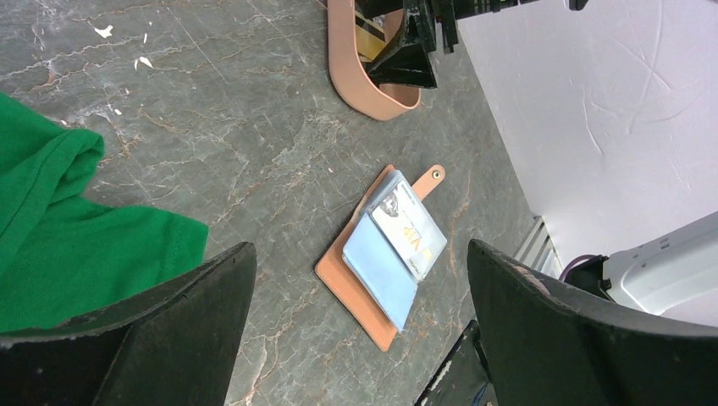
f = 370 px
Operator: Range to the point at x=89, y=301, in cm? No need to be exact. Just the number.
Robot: 18
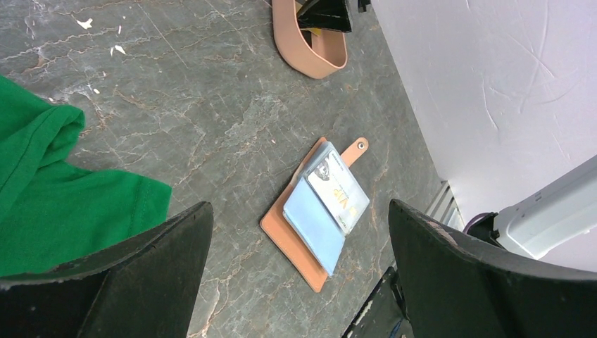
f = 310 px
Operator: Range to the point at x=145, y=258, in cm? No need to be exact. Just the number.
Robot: 8
